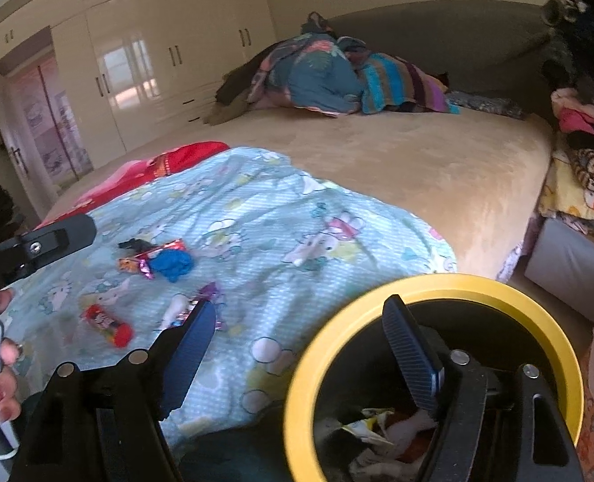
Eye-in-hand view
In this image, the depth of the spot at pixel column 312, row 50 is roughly 942 mm.
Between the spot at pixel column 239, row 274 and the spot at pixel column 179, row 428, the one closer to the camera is the spot at pixel column 179, row 428.
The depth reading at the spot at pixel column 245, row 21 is 2252 mm.
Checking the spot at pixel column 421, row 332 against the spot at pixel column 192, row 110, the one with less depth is the spot at pixel column 421, row 332.
